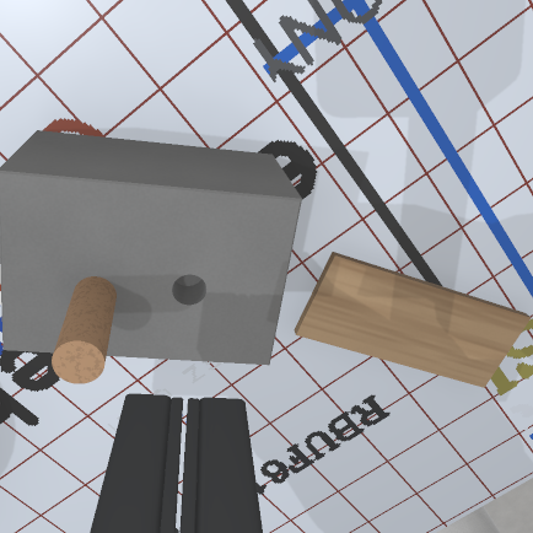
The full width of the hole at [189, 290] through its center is 1 cm.
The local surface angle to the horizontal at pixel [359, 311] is 0 degrees.
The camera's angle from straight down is 28 degrees.
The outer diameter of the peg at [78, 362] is 1 cm.
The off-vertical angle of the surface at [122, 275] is 90 degrees.
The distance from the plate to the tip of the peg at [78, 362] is 3 cm.
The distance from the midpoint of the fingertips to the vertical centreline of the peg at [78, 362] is 2 cm.
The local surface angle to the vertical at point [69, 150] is 0 degrees.
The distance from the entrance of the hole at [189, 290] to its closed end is 1 cm.
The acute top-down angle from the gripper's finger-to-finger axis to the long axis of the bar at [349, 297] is 16 degrees.
